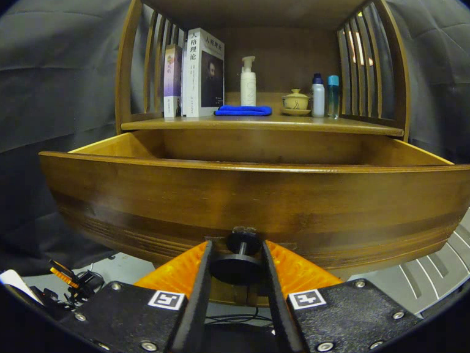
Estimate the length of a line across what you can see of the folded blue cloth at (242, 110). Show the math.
Real size ~ 14.4 cm
Endpoints: (216, 110), (272, 110)
Size in the image = 272 - 216 = 56 px
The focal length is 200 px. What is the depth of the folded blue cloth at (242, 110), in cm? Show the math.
Depth = focal length * real size / size in the image = 200 * 14.4 / 56 = 51.4 cm
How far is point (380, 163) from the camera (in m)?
0.311
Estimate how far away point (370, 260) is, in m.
0.145
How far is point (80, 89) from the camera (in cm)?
68.9
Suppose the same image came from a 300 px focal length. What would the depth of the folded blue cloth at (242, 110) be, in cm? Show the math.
Depth = focal length * real size / size in the image = 300 * 14.4 / 56 = 77.1 cm
